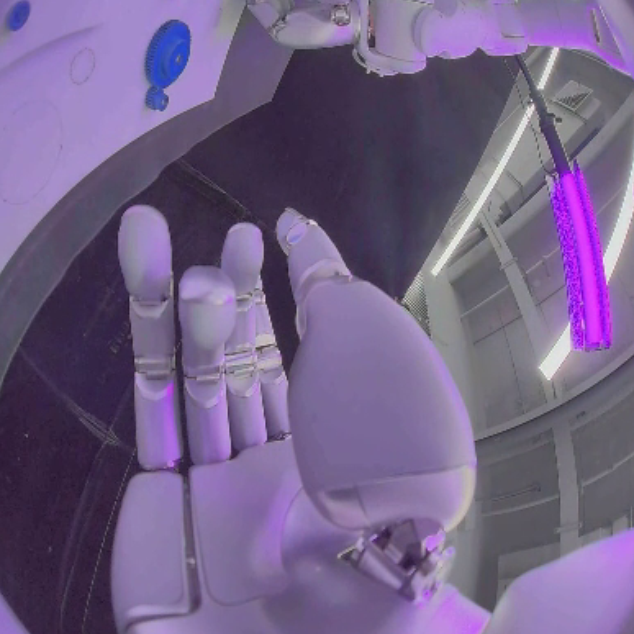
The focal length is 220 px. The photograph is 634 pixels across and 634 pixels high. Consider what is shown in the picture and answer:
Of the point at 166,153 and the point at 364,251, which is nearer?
the point at 166,153

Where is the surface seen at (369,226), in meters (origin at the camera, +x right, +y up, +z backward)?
(0.277, 0.375, -1.102)

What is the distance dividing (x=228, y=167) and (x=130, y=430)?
0.845 metres

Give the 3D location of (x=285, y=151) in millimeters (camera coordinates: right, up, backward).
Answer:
(-124, 550, -812)

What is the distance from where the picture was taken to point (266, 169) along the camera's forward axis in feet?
2.734

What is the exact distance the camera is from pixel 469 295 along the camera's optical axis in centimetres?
261.3

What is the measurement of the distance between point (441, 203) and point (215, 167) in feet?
3.957

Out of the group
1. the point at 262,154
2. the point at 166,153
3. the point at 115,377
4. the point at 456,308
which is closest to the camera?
the point at 166,153

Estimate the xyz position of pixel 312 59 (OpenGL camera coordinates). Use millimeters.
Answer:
(-6, 781, -616)

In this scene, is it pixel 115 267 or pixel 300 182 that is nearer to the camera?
pixel 115 267

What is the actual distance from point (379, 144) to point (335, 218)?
0.361 meters

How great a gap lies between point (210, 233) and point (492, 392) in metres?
2.948

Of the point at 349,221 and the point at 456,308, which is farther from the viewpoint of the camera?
the point at 456,308

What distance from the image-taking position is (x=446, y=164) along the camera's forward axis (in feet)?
3.286

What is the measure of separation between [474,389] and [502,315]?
2.888 ft

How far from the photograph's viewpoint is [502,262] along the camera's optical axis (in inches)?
83.33

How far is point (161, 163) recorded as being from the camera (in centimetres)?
24.7

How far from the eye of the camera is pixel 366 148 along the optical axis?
890 millimetres

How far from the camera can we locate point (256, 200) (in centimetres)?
88.5

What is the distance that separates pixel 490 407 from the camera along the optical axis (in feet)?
6.607

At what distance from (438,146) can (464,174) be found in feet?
0.868

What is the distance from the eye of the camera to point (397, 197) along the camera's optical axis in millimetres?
1051

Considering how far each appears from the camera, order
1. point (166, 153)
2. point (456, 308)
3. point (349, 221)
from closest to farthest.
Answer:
point (166, 153) → point (349, 221) → point (456, 308)
